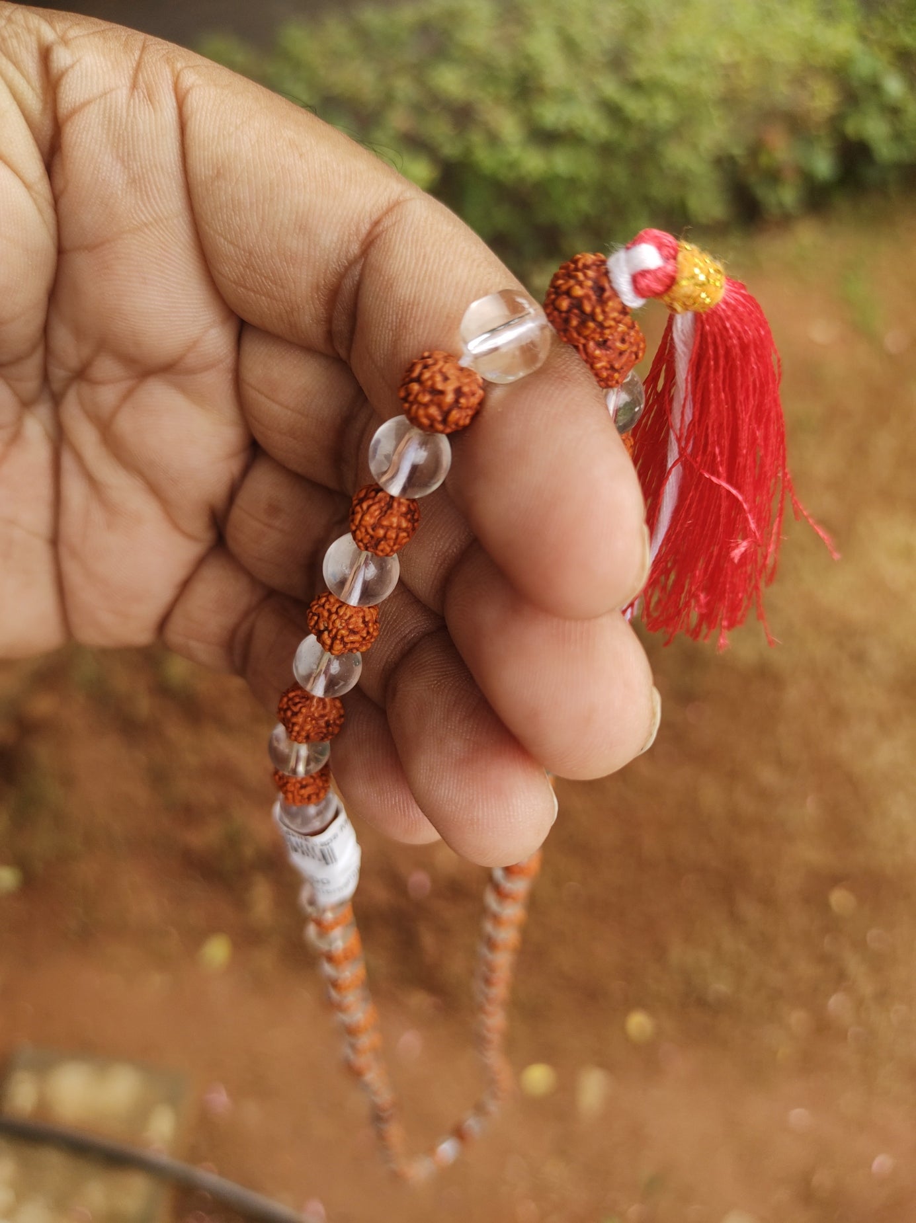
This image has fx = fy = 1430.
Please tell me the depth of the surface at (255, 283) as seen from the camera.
0.179 m
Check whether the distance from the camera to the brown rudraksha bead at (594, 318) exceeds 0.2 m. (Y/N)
N
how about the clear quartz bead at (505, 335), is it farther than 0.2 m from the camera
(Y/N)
N
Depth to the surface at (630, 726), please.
0.158 m
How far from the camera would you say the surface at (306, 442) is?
0.188 m
